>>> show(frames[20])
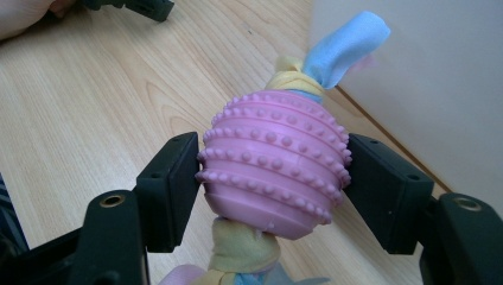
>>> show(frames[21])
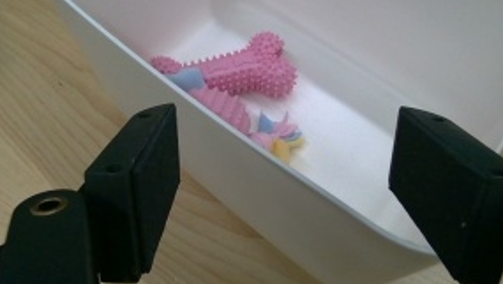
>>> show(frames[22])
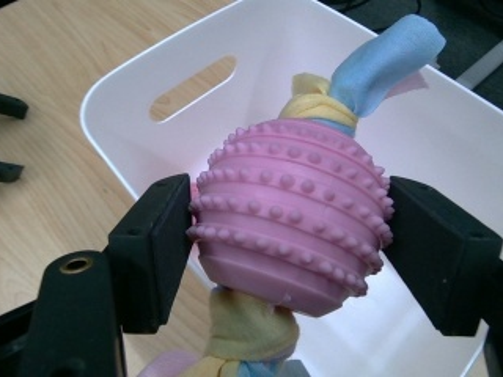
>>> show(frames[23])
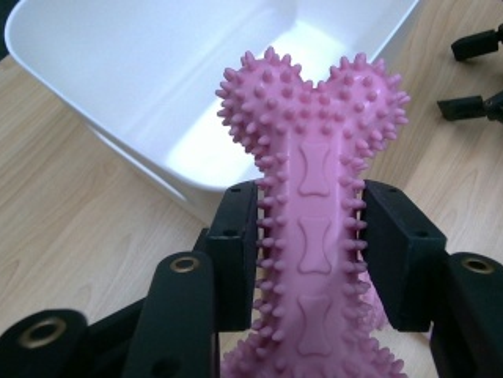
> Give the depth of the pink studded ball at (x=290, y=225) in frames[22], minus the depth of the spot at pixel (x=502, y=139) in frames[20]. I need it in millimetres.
-52 millimeters
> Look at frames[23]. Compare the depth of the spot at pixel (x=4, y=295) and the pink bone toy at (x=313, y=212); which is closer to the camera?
the pink bone toy at (x=313, y=212)
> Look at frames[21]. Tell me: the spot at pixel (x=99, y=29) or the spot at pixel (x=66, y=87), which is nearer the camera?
the spot at pixel (x=99, y=29)
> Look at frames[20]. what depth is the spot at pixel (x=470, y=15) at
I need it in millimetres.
107 millimeters
